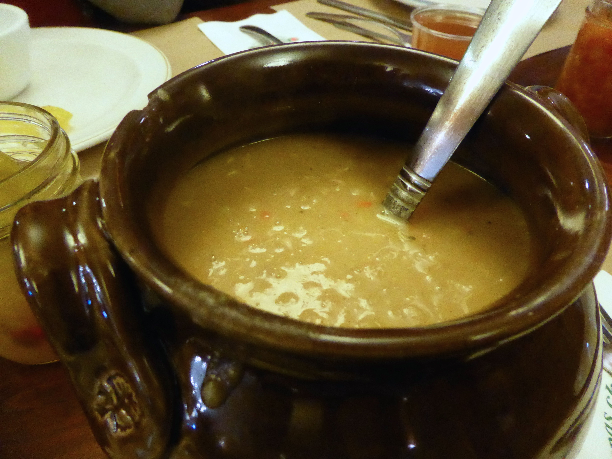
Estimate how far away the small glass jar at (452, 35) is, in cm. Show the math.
Edges: (410, 17), (482, 17)
Actual span ≈ 6.4 cm
Span in pixels = 482 - 410 = 72 px
Focal length ≈ 440 px
Distance = focal length × actual span / span in pixels = 440 × 6.4 / 72 = 39.1 cm
